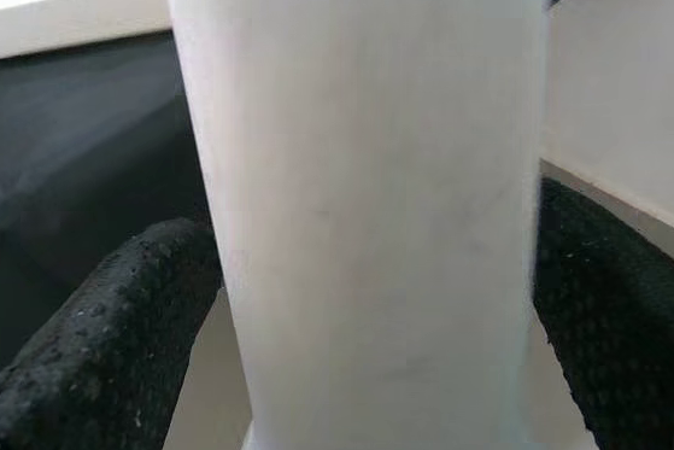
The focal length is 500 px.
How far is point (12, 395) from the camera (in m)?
0.05
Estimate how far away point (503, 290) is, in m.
0.07
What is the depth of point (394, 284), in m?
0.06
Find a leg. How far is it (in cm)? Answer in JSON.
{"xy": [365, 205], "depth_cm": 5.8}
